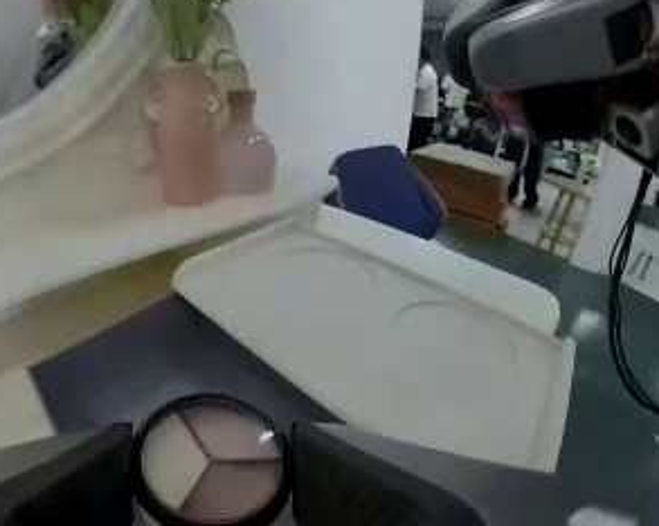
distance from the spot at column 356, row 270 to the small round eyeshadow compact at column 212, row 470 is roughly twenty-one centimetres
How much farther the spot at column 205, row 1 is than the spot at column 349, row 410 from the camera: four centimetres.
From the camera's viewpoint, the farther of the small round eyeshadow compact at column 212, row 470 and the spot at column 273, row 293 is the spot at column 273, row 293.
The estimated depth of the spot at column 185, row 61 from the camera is twenty-four centimetres.
